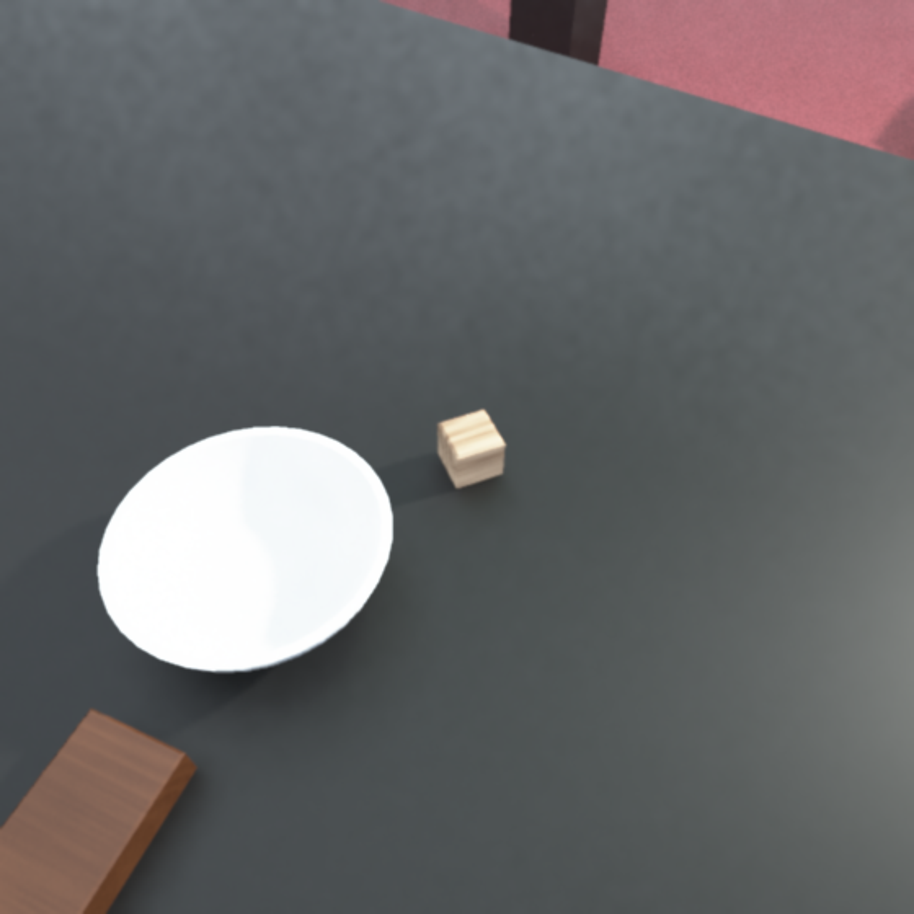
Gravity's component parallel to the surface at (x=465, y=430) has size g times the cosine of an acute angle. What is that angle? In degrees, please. 90 deg
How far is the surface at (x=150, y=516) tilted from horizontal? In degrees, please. 62 deg
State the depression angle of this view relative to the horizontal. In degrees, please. 50 deg
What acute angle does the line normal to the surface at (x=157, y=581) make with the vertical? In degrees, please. 47 deg
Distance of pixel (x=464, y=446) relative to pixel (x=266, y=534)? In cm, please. 7.6 cm
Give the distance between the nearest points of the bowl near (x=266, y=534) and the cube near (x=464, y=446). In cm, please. 3.2 cm
